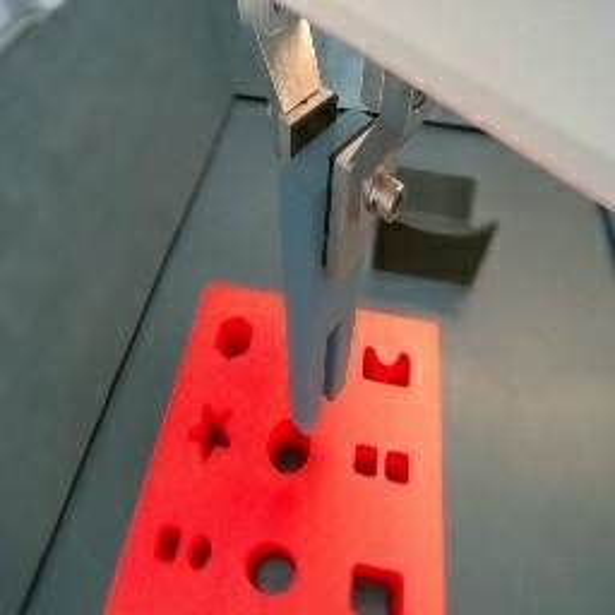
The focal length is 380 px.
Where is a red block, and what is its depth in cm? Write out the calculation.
Pixel: (356, 508)
Edge pixels: (157, 450), (440, 450)
Apparent span = 440 − 157 = 283 px
True span ≈ 23.0 cm
Distance = focal length × true span ÷ apparent span = 380 × 23.0 ÷ 283 = 30.9 cm
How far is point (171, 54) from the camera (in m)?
0.496
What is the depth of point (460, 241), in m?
0.400
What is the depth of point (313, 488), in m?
0.292
